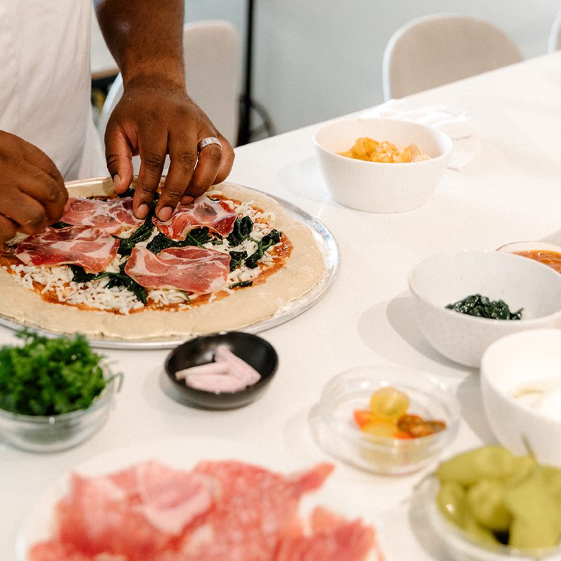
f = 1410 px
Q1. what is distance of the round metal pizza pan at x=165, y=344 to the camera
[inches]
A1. I'd say 47.5 inches.

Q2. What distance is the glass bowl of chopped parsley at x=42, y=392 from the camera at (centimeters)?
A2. Around 107.1 centimeters.

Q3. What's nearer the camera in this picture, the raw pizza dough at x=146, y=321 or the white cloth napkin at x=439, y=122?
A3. It's the raw pizza dough.

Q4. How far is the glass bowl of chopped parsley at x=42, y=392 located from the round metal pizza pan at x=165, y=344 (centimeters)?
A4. Close to 16.6 centimeters.

